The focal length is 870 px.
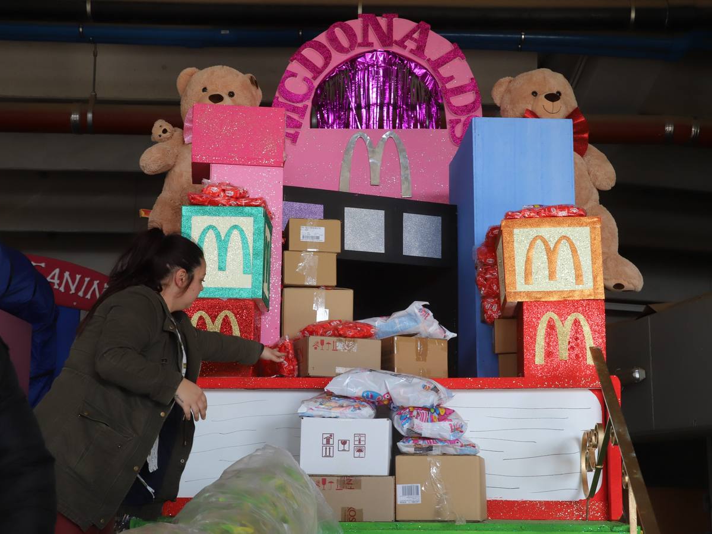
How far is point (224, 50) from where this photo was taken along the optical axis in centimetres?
678

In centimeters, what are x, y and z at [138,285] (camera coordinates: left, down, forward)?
(56, 5, 223)

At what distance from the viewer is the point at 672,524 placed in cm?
644

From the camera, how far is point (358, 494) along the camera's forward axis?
2541mm

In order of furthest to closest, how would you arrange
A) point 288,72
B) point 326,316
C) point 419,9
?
point 419,9
point 288,72
point 326,316

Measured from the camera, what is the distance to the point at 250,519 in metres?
1.51

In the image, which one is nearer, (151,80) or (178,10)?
(178,10)

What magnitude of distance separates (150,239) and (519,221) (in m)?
1.36

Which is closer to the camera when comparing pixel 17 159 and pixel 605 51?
pixel 605 51

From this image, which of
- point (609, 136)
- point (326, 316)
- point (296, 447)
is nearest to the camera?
point (296, 447)

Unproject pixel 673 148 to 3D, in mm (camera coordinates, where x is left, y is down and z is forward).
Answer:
(-2705, -1013, 7386)

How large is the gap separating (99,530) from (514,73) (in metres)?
5.63

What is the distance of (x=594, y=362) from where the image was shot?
2.75 metres

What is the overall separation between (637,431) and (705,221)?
3.23 metres

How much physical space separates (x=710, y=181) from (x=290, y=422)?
5.69 metres

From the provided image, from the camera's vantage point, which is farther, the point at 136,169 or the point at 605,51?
the point at 136,169

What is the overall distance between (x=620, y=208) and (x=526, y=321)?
209 inches

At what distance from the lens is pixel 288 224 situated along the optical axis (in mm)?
3682

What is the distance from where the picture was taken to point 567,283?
3049mm

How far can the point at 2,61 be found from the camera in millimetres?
6865

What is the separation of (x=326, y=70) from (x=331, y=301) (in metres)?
1.46

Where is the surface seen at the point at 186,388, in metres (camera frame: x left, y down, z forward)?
(0.41, 0.30, 2.13)

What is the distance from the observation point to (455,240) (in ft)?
13.5
